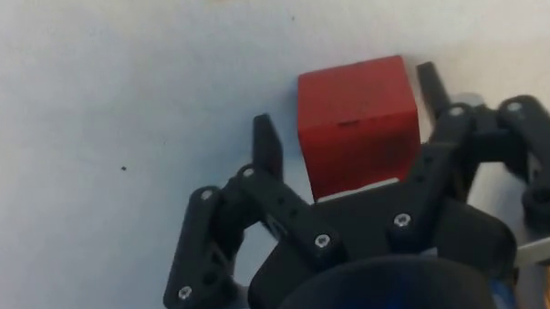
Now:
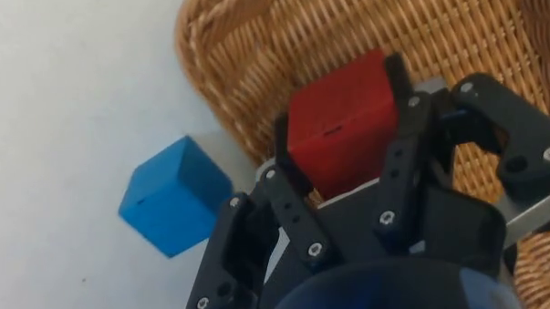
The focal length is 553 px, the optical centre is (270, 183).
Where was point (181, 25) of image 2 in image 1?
out of view
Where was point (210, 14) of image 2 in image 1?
out of view
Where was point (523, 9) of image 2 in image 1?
out of view
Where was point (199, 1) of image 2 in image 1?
out of view
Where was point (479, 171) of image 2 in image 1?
out of view
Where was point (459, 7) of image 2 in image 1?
out of view
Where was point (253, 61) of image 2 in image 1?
out of view
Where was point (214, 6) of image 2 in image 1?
out of view
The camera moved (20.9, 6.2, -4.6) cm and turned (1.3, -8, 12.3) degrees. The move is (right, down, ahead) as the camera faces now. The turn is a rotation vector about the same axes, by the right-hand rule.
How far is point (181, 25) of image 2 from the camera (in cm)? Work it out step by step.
In image 1: out of view, so can't triangulate
Depth ≈ 26.2 cm
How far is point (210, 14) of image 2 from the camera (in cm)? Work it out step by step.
In image 1: out of view, so can't triangulate
Depth ≈ 25.7 cm
